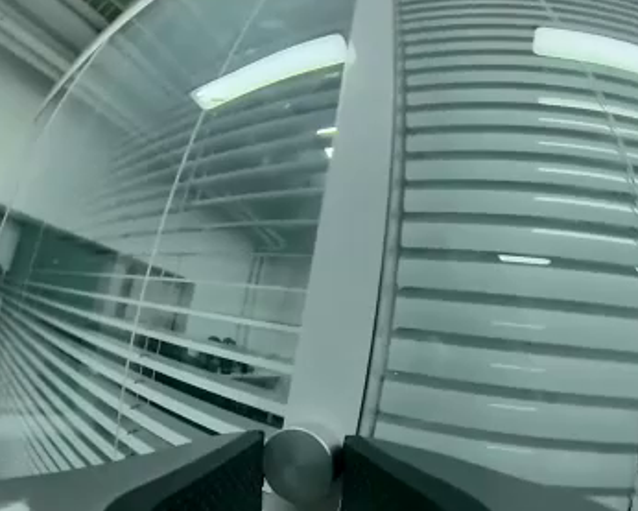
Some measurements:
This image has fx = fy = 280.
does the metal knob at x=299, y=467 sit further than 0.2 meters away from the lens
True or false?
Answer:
false
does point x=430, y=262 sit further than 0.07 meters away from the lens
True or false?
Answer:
true
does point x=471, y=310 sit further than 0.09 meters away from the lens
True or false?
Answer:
true
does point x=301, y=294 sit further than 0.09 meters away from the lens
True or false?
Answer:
true
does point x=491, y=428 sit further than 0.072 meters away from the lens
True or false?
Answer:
true
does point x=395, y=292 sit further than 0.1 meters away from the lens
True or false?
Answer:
true
